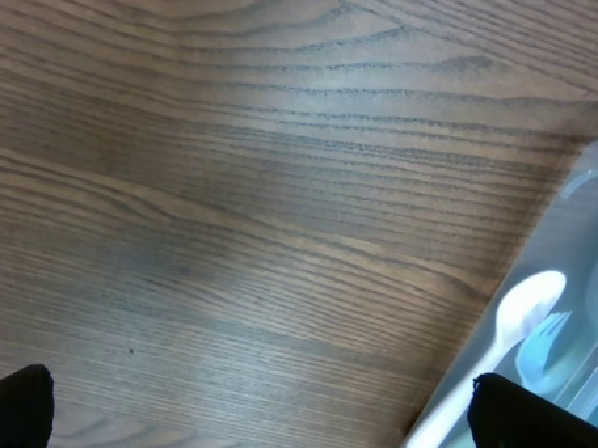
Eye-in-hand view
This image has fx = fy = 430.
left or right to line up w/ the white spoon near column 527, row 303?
Easy: right.
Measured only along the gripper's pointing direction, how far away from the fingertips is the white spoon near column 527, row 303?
15.3 cm forward.
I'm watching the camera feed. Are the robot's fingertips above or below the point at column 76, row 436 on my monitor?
In the picture, the robot's fingertips are above the point at column 76, row 436.
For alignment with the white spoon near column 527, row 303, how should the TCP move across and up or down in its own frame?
Move the gripper 16.7 cm right and 8.4 cm down.
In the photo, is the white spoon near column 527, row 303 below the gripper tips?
No.
